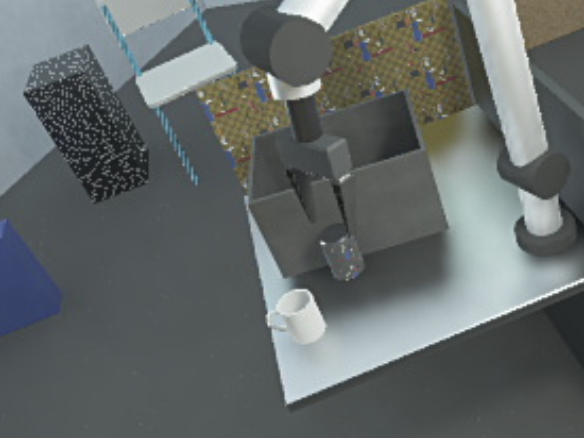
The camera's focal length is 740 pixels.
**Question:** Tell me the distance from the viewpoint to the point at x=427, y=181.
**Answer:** 1.58 metres

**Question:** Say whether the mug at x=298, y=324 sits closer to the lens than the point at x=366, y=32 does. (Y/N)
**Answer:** Y

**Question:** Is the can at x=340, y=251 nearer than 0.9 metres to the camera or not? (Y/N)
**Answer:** N

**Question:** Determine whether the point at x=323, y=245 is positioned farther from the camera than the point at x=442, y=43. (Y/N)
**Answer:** N

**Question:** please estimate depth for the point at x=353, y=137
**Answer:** 1.85 metres

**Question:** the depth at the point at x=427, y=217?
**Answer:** 1.63 metres

